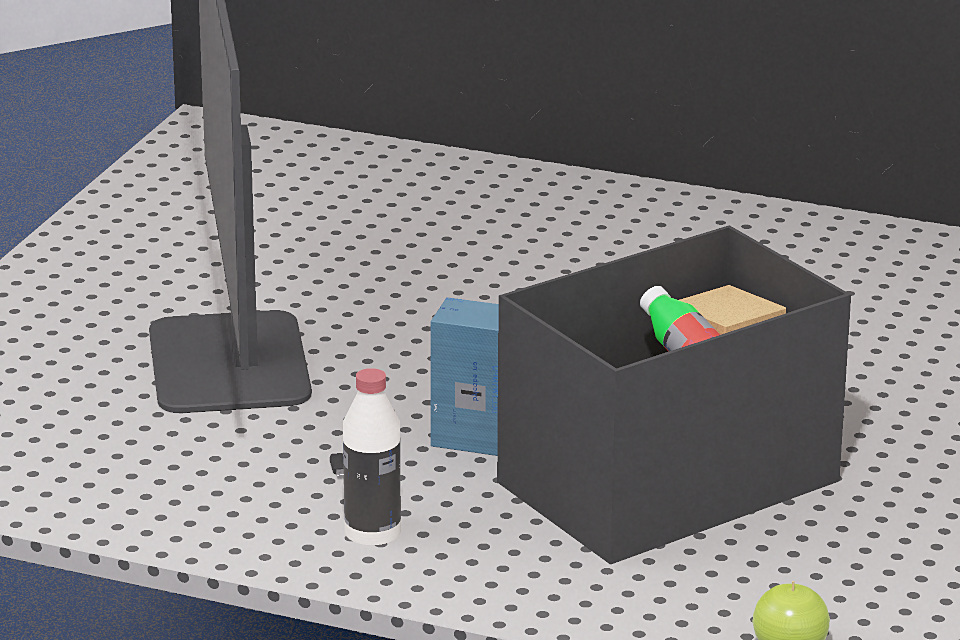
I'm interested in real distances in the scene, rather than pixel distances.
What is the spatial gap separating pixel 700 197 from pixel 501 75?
302mm

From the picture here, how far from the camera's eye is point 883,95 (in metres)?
3.884

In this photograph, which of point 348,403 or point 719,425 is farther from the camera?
point 348,403

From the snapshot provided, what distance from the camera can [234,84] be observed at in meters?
3.149

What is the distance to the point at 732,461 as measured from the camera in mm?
3256

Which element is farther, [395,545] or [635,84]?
[635,84]

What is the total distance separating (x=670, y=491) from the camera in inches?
126.79

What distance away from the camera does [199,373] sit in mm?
3551

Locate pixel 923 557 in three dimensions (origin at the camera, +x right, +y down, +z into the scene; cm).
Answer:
(44.8, 24.0, 322.6)

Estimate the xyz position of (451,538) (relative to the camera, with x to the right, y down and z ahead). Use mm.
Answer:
(-29, 223, 3256)

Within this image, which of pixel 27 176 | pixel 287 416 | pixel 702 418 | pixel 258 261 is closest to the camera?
pixel 702 418

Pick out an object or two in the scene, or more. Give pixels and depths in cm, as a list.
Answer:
- bottle (371, 463): 320.0 cm
- box (464, 376): 337.5 cm

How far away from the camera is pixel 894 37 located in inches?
151.44

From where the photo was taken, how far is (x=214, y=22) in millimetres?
3373

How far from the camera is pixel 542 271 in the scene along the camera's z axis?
380.7 cm

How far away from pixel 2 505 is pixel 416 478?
0.432 meters

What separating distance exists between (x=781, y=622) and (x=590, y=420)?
11.69 inches

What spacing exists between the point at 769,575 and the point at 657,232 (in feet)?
2.628
